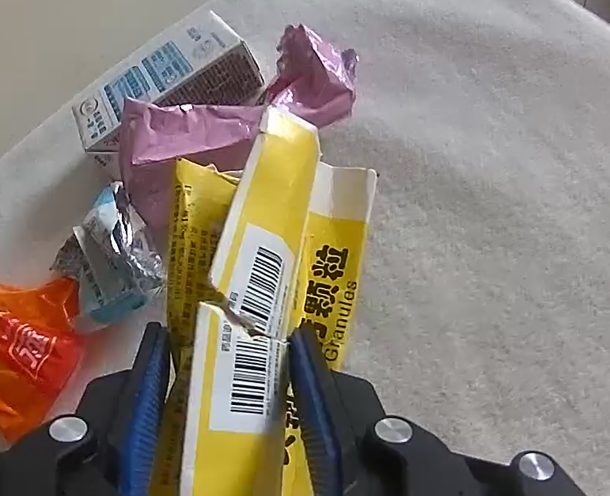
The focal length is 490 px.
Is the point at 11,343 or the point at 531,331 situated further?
the point at 11,343

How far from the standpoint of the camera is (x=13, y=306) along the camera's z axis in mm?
223

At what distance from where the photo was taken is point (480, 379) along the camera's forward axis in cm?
18.8

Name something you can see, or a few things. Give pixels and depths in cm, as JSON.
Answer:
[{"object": "towel", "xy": [543, 240], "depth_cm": 20.3}]

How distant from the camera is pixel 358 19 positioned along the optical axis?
0.292m

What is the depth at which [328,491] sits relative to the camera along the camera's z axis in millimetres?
77

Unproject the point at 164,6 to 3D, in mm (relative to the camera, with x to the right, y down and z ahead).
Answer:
(-228, -409, 723)

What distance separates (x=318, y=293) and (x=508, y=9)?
0.237 meters

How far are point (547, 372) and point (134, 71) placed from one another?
0.276m

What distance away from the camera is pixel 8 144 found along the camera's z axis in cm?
59.6

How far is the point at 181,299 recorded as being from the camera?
4.66 inches

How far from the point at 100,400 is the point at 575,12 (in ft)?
1.051

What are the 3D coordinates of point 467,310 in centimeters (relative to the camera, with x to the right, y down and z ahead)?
(7.1, 2.7, 20.1)

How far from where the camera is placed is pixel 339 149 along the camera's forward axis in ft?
0.830

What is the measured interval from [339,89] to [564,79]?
0.130 metres

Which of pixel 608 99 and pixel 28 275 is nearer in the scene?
pixel 608 99

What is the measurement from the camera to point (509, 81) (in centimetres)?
24.2
